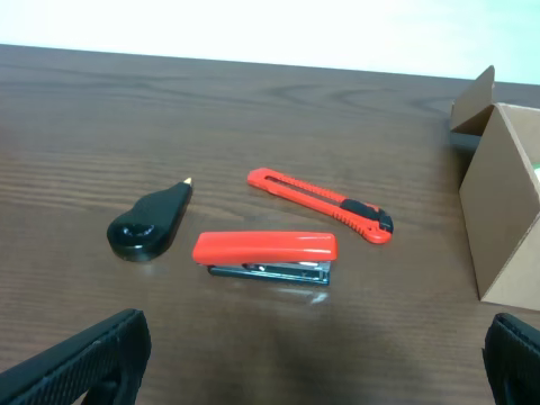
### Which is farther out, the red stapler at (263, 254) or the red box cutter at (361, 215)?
red box cutter

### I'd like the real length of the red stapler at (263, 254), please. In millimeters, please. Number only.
100

